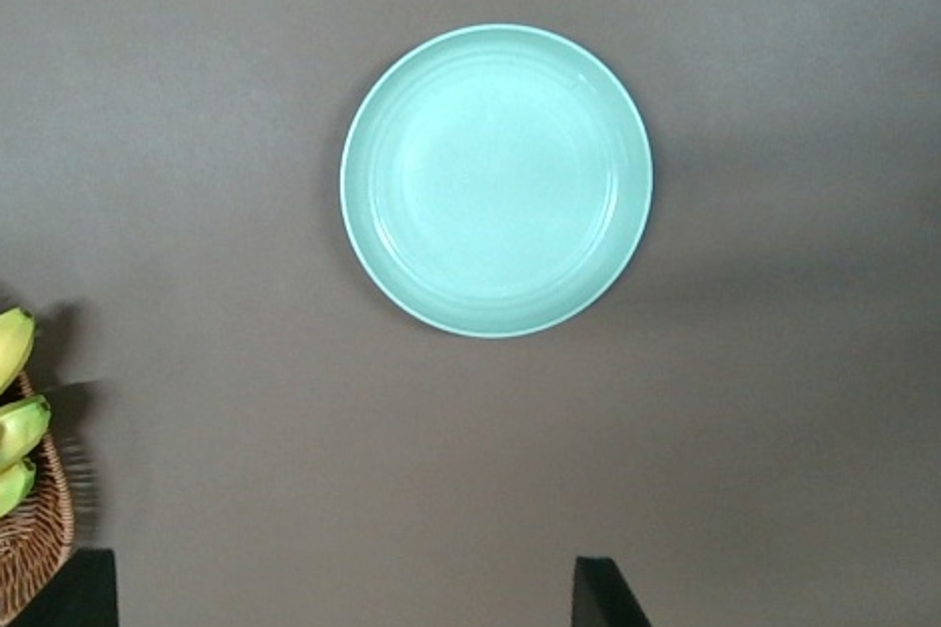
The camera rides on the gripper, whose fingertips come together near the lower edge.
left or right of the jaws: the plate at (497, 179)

Right

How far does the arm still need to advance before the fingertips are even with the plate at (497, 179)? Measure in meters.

0.360 m

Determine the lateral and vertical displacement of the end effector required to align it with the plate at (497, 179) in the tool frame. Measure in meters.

Right by 0.078 m / up by 0.116 m

